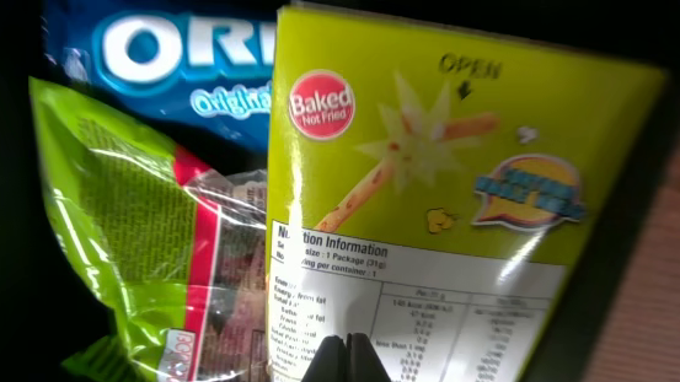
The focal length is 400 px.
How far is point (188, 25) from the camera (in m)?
0.124
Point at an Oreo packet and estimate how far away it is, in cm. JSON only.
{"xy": [175, 55], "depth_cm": 12.5}
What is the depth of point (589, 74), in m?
0.078
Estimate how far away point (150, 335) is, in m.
0.152
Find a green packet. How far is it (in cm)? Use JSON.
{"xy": [454, 133], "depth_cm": 8.4}
